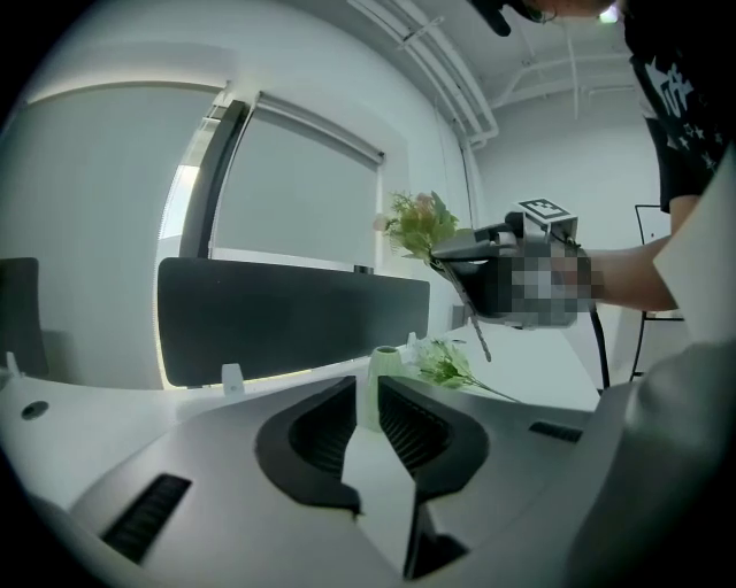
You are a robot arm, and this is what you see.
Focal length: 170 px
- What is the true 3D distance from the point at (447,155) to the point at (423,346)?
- That's roughly 1548 millimetres.
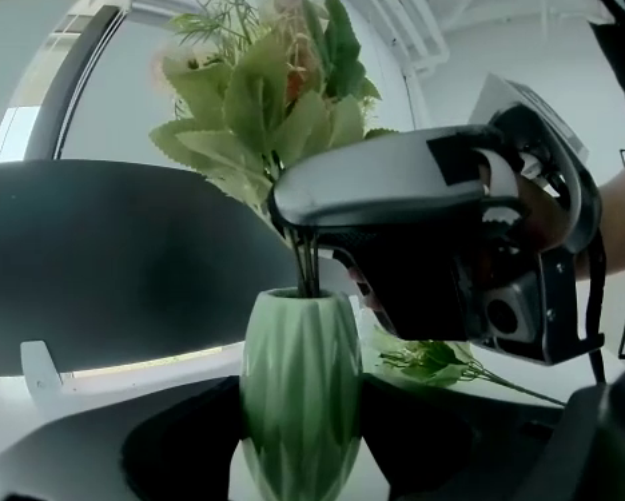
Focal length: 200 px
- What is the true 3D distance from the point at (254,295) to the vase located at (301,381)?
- That's roughly 238 millimetres.
